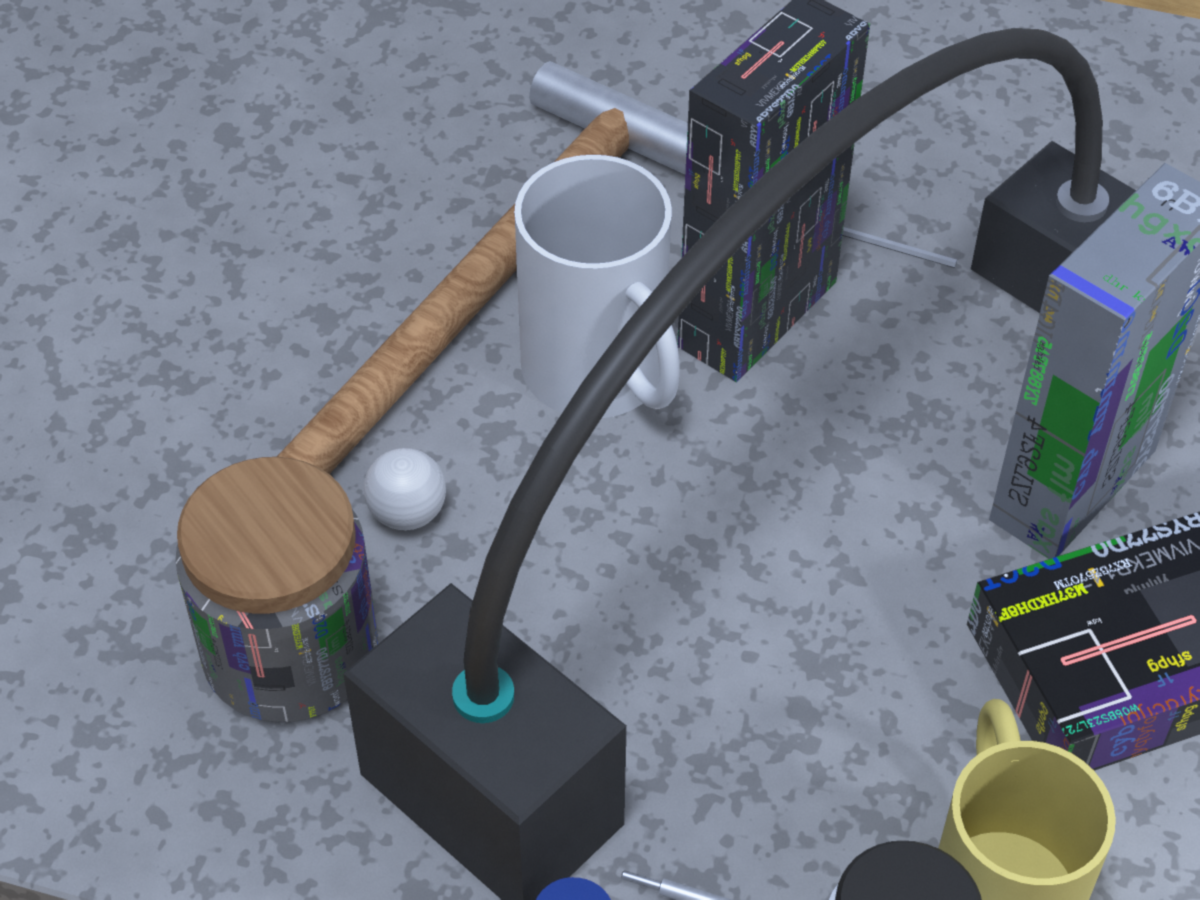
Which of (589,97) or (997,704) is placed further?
(589,97)

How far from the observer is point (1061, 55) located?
101.3 cm

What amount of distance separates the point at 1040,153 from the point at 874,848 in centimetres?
44.6

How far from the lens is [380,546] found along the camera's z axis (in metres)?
1.054

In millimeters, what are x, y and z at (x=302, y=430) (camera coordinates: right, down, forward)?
(-147, -10, 1071)

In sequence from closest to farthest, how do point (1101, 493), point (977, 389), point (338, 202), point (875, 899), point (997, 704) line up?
point (875, 899) → point (997, 704) → point (1101, 493) → point (977, 389) → point (338, 202)

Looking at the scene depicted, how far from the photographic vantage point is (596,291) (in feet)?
3.369

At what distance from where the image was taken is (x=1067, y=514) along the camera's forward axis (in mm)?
1018

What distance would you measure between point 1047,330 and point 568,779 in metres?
0.287

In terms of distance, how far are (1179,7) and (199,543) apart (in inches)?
79.66

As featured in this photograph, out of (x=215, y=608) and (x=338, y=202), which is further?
(x=338, y=202)

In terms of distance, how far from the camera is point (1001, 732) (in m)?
0.912

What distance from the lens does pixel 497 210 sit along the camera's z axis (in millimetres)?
1193

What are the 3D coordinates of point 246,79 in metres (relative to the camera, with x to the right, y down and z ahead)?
(-0.205, -0.215, 1.257)

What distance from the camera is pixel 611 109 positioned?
120.6cm

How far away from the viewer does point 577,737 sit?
886mm

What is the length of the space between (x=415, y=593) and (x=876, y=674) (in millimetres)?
222
